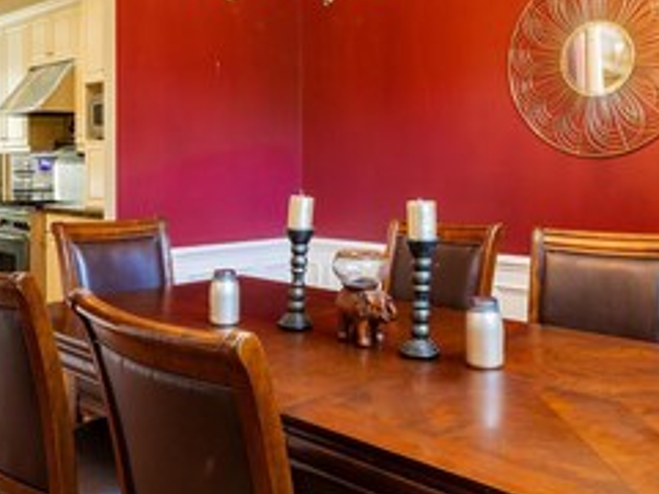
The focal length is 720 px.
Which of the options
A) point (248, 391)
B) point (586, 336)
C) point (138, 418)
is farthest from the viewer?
point (586, 336)

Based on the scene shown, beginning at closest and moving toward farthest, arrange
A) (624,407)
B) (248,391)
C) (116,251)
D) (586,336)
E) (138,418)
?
(248,391), (138,418), (624,407), (586,336), (116,251)

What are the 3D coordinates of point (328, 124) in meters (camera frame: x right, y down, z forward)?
(-0.01, -0.74, 4.19)

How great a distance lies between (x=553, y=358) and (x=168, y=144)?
8.37 ft

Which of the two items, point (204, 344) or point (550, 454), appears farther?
point (550, 454)

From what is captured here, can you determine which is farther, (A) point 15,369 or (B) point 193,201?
(B) point 193,201

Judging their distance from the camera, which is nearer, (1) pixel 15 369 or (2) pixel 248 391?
(2) pixel 248 391

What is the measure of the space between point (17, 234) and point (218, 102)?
2.78 metres

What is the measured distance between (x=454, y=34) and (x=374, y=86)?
562 millimetres

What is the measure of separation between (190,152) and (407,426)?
2.80m

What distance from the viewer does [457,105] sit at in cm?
360

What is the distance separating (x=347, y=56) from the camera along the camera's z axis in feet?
13.3

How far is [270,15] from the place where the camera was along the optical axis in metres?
4.12

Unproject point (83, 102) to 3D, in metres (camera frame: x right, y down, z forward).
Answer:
(-1.72, -1.03, 4.92)

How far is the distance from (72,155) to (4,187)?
1.60 m

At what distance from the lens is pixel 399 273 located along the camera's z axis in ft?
8.43

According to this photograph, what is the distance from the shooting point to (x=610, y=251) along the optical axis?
2177 mm

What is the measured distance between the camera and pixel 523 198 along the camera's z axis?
3.40 meters

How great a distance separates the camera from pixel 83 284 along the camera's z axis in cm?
245

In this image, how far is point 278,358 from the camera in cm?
172

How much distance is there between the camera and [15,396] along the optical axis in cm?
158

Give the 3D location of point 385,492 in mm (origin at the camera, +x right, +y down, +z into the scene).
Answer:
(89, 391, 1230)

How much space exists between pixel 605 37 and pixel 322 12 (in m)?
1.73
